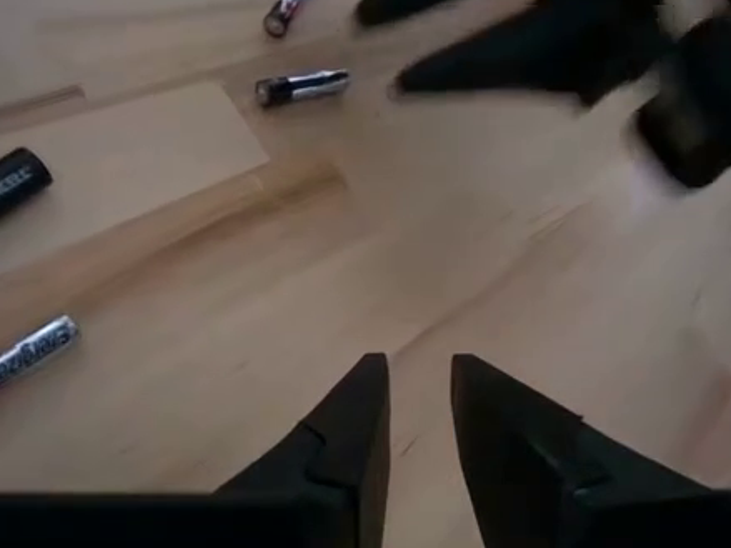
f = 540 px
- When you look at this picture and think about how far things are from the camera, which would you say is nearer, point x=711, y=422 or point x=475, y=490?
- point x=475, y=490
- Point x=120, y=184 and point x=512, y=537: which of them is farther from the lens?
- point x=120, y=184
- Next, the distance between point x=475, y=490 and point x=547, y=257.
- 20.5 cm
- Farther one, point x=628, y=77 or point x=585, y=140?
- point x=585, y=140
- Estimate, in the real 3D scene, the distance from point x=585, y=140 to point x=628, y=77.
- 14.5 cm
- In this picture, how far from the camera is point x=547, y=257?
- 27.6 cm
